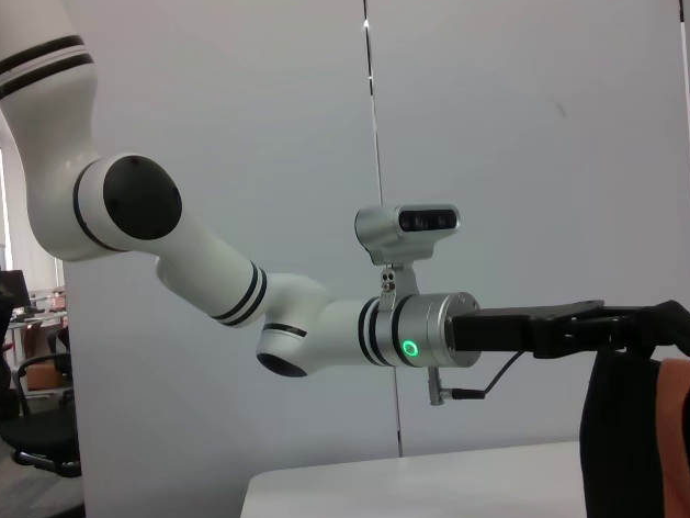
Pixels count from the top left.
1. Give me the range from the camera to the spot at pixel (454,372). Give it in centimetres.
about 85.8 centimetres
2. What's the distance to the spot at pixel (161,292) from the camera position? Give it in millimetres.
about 834 millimetres
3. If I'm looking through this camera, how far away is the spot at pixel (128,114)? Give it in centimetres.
about 82.8 centimetres
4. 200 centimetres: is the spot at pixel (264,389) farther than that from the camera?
no
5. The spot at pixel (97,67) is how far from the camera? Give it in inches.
about 32.5 inches
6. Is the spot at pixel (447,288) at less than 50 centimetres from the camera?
no
